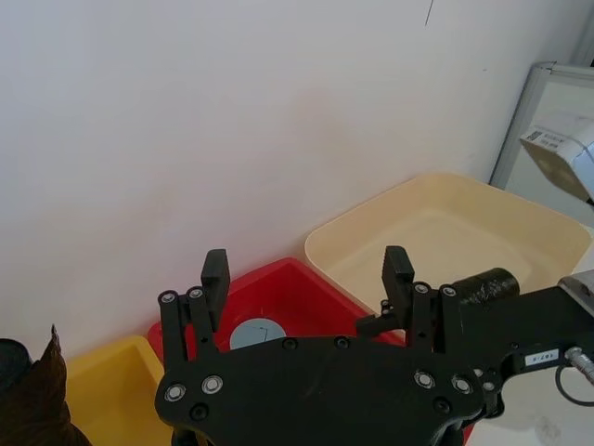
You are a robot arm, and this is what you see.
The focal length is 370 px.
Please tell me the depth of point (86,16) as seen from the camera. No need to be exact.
Approx. 23 cm
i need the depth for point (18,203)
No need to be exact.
Approx. 24 cm
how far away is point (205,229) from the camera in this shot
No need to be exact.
Approx. 36 cm
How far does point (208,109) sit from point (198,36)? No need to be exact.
Approx. 6 cm
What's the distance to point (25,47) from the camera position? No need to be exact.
Approx. 21 cm
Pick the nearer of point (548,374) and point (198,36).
Point (198,36)
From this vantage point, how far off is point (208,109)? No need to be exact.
Approx. 31 cm
